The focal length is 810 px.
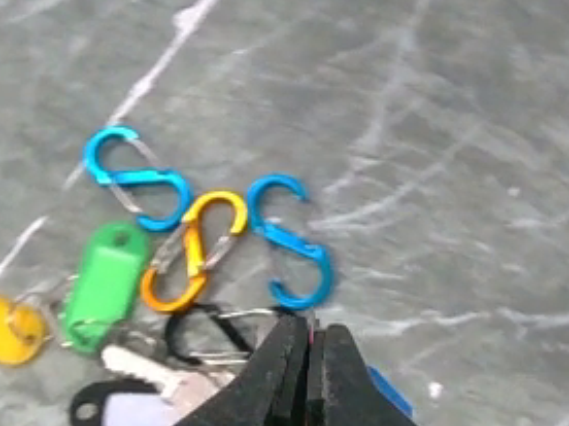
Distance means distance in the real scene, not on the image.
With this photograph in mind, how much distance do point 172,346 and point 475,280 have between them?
109 millimetres

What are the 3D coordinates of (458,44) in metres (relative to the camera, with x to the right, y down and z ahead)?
(0.067, -0.064, 0.308)

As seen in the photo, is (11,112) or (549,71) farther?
(11,112)

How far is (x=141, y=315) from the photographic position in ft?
0.977

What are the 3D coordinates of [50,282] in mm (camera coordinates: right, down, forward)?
(-87, 27, 311)

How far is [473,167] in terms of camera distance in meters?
0.290

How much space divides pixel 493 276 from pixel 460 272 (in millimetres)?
11

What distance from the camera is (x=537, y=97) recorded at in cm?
29.3

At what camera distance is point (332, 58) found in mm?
317

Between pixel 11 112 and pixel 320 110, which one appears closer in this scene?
pixel 320 110

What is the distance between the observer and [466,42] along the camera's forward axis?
30.7 centimetres

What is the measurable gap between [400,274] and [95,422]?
115 millimetres

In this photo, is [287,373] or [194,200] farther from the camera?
[194,200]

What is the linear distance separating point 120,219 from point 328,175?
81mm

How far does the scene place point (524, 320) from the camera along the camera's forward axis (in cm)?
26.7

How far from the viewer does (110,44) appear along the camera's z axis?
0.342m

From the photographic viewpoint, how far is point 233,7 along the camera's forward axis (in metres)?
0.335

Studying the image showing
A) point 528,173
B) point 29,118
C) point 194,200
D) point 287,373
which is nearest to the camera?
point 287,373

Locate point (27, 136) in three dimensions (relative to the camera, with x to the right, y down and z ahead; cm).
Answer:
(-10.3, -3.0, 33.5)

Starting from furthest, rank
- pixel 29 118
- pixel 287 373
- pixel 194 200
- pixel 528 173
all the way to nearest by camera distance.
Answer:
pixel 29 118
pixel 194 200
pixel 528 173
pixel 287 373

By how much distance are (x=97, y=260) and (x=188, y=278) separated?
34 millimetres

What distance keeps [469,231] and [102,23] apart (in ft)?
0.579

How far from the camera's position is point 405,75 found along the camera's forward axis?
0.308 meters
